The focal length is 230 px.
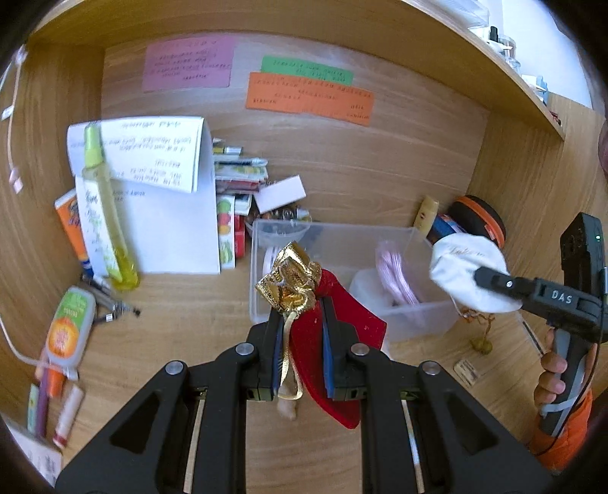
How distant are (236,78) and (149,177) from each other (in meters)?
0.21

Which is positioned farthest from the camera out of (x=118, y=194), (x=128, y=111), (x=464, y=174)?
(x=464, y=174)

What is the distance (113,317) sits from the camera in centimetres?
21.0

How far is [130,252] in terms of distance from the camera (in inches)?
10.34

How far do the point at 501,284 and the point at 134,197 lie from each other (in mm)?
410

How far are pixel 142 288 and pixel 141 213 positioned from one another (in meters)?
0.10

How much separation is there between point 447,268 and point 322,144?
28.2 centimetres

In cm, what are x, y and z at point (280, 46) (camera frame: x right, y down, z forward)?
(-3.5, -30.0, 25.4)

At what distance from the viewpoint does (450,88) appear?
32.3cm

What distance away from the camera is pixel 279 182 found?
0.32 m

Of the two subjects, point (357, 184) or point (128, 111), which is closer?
point (128, 111)

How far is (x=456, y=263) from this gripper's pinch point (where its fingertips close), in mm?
155

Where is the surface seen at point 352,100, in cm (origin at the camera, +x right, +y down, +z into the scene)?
(8.1, -24.3, 32.8)

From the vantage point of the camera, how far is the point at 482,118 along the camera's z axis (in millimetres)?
368

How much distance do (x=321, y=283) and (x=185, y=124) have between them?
0.17 meters

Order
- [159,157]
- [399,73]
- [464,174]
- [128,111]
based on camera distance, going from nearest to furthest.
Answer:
1. [159,157]
2. [128,111]
3. [399,73]
4. [464,174]

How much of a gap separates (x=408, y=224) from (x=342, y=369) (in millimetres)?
498

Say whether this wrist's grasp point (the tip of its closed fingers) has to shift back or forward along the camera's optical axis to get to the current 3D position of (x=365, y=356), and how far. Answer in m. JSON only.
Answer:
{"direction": "back", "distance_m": 0.055}

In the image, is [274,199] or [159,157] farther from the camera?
[274,199]

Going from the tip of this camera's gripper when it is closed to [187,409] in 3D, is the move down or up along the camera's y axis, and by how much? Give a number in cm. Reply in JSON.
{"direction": "down", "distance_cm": 2.0}

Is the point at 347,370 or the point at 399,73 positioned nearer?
the point at 347,370

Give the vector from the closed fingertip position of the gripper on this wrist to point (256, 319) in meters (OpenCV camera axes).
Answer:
(-0.039, 0.024, 0.051)

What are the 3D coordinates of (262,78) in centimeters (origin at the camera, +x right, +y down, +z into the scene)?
(-6.2, -25.4, 28.3)

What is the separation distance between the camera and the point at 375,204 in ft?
1.50

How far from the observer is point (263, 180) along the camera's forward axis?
0.906 feet

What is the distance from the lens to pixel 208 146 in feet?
0.67

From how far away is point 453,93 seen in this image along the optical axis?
330 mm
